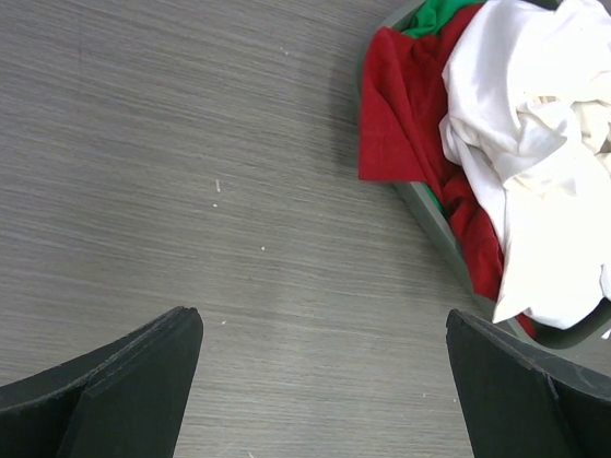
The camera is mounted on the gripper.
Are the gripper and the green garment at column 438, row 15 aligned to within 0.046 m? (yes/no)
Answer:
No.
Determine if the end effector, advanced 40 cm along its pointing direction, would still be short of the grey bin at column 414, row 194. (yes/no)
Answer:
No.
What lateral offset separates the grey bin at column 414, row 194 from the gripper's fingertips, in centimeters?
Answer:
7.5 cm right, roughly.
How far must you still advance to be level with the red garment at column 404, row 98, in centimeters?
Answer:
I'd say 24.8 cm.
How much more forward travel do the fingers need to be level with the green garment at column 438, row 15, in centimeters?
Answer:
Looks like 33.3 cm.
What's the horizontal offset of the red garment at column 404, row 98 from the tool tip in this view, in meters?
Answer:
It comes to 0.065 m right.
